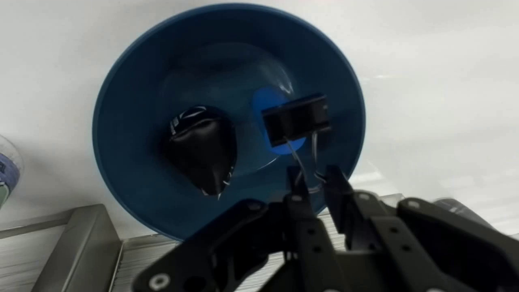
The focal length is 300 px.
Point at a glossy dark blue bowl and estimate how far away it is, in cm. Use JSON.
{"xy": [226, 50], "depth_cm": 22.7}
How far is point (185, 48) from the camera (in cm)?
20.9
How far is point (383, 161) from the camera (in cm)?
32.0
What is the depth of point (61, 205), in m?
0.272
